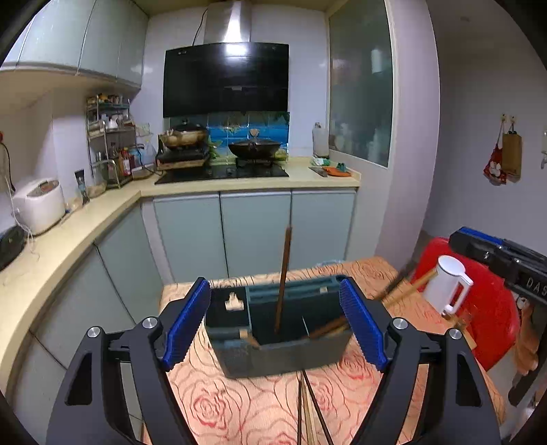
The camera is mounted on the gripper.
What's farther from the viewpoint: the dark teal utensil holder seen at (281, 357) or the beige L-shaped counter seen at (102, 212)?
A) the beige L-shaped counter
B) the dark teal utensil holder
A) the beige L-shaped counter
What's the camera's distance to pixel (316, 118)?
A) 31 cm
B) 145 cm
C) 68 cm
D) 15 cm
B) 145 cm
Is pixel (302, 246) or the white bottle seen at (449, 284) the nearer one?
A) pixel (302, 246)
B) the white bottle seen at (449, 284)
B) the white bottle seen at (449, 284)
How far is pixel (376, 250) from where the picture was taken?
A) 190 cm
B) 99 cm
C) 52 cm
B) 99 cm
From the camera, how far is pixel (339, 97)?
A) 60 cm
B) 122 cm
B) 122 cm
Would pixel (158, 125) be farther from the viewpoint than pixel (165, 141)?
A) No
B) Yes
B) Yes
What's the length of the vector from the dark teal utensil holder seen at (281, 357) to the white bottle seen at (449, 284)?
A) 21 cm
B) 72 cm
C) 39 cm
B) 72 cm
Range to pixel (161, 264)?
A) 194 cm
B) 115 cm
B) 115 cm
